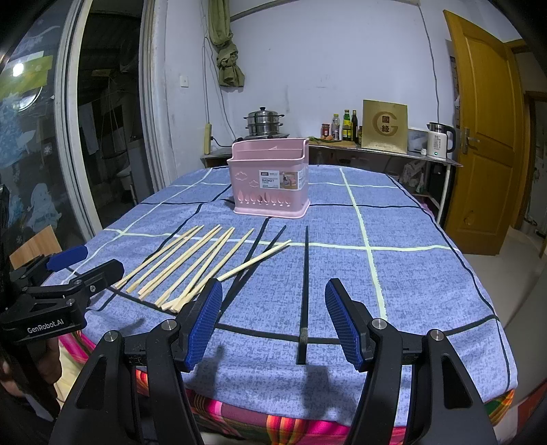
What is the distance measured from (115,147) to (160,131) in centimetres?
216.1

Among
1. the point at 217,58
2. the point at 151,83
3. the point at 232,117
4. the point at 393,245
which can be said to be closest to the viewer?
the point at 393,245

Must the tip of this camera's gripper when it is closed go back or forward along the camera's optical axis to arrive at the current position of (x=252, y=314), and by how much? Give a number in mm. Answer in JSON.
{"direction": "forward", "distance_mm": 75}

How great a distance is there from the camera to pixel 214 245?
320mm

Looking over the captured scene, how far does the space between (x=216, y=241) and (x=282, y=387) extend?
25.0 cm

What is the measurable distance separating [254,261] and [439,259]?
271mm

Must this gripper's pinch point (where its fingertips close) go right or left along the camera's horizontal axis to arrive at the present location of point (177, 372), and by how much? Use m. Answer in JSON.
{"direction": "left", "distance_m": 0.033}

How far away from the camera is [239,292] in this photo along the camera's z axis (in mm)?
234

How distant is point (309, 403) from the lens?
10.7 centimetres

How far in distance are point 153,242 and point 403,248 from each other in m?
0.420

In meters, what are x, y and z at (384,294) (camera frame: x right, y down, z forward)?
(0.127, 0.072, 0.205)

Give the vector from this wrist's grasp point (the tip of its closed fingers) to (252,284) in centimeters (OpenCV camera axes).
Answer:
(-2.4, 2.8, 11.5)

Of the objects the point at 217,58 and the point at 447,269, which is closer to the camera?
the point at 447,269

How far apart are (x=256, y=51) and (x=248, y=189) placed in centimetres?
176.1

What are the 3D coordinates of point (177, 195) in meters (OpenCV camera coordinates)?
(-0.275, -0.100, 0.566)

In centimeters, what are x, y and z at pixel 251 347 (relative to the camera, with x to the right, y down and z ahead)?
(-1.9, 10.6, 16.9)

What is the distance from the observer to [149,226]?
40.0 centimetres

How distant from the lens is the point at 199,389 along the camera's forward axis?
0.399 feet

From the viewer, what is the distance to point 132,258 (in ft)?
0.981

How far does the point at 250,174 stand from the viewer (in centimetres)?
37.9

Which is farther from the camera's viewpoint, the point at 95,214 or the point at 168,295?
the point at 95,214

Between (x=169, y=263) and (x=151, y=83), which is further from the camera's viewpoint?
(x=151, y=83)

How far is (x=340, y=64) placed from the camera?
122.6cm

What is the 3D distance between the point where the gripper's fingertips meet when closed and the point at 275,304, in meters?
0.095

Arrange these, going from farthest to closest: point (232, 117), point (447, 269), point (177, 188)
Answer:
point (232, 117)
point (177, 188)
point (447, 269)

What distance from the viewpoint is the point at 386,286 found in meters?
0.215

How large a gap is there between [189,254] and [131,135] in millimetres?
2995
